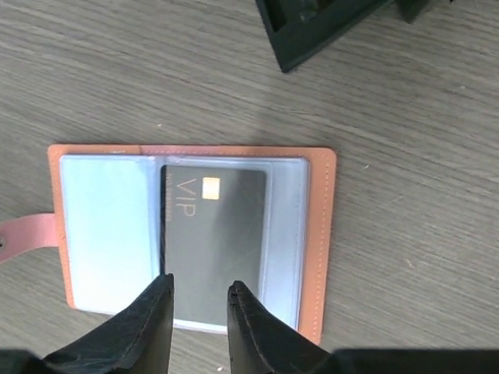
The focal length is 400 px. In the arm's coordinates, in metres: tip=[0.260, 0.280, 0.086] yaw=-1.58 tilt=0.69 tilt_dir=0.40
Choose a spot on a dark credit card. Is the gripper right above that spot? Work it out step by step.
Dark credit card: pixel (211, 206)
Spot straight below the gripper: (238, 245)
Gap right in the image ≈ -0.014 m
Gap up in the image ≈ 0.020 m
Image right, in the arm's axes = (cos(yaw), sin(yaw)) = (cos(-1.58), sin(-1.58)) = (-0.009, -1.000)
Image up, in the arm's axes = (-sin(yaw), cos(yaw)) = (1.000, -0.009)
Move = gap right · image right + gap up · image up = -0.014 · (-0.009, -1.000) + 0.020 · (1.000, -0.009) = (0.020, 0.014) m
Target = tip + move = (0.260, 0.280) + (0.020, 0.014) = (0.280, 0.294) m
Distance to move = √(0.020² + 0.014²) = 0.024 m
Lined up (within 0.02 m)? 0.024 ≥ 0.02, so no
